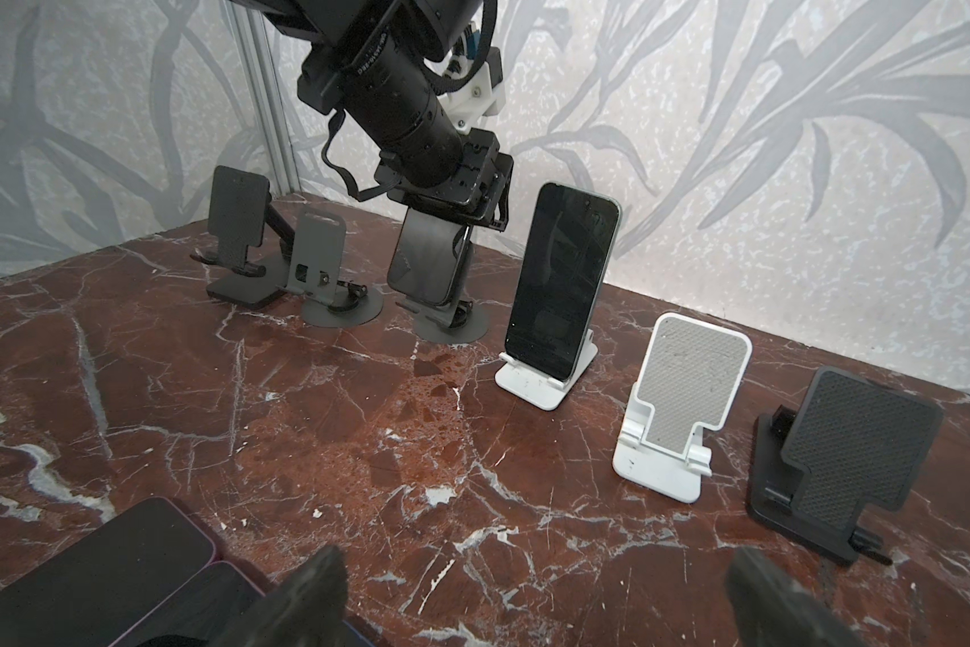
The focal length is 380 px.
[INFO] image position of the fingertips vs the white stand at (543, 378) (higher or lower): Lower.
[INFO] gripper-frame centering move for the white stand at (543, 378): Right by 1 cm / down by 10 cm.
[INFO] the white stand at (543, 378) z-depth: 36 cm.
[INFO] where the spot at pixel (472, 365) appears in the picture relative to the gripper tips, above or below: Above.
